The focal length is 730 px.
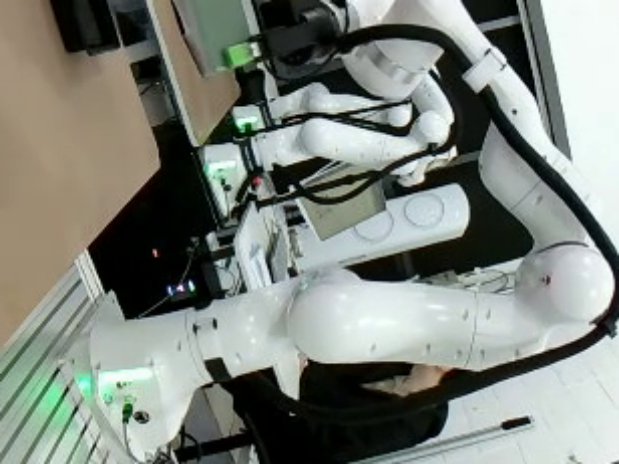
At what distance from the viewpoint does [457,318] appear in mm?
924

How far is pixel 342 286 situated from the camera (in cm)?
92.6

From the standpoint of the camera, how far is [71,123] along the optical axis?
77.2 cm

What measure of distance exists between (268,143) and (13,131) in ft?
4.706

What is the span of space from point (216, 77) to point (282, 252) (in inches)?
27.09

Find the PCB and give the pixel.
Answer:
[216, 3]

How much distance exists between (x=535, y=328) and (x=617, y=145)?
13.776ft

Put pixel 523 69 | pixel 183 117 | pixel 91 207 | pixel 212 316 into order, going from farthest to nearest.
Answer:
pixel 523 69
pixel 183 117
pixel 212 316
pixel 91 207

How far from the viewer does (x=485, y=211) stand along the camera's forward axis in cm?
514.8

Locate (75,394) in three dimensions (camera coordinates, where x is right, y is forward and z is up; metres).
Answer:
(-0.300, 0.880, -0.204)

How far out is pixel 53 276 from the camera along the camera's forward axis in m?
0.630

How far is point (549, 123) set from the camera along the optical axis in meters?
4.789

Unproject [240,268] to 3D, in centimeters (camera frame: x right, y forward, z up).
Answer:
(-20.4, 213.1, -10.5)

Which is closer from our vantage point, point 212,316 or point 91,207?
point 91,207

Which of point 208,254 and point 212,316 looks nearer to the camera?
point 212,316

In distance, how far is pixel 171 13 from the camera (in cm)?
199.9

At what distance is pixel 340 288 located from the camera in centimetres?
92.2

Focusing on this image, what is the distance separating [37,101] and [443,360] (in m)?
0.596
